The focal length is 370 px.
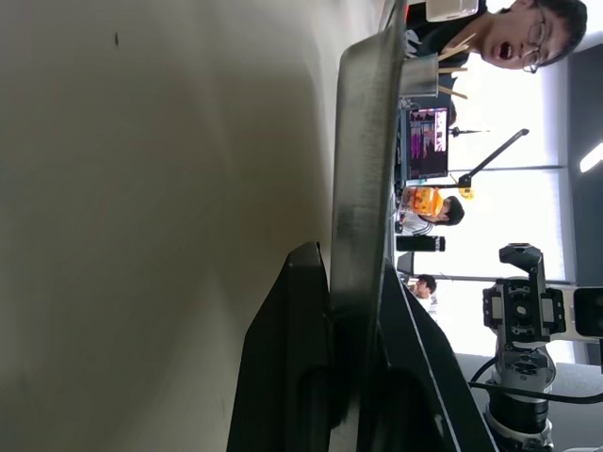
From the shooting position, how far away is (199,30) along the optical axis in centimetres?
9.6

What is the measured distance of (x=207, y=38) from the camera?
9.9cm

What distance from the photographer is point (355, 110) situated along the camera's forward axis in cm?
6.0

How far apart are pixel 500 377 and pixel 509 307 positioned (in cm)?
8.5

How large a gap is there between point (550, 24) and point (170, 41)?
3.828ft

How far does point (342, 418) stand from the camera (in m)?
0.06

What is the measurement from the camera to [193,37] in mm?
94

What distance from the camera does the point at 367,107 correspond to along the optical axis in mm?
58

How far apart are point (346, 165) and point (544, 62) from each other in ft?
3.81

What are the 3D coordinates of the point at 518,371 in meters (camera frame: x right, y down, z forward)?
(0.220, 0.147, 0.371)

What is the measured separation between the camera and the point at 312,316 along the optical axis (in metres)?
0.07

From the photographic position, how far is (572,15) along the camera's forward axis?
91.6 cm

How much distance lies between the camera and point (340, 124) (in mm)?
63

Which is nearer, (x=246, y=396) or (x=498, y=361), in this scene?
(x=246, y=396)

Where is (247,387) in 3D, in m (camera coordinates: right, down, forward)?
(-0.009, 0.026, 0.060)

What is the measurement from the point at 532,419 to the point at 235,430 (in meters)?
0.45

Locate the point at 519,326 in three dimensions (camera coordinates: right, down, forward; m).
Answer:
(0.210, 0.096, 0.353)

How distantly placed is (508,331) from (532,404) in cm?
9.5

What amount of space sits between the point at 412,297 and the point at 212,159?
0.06m
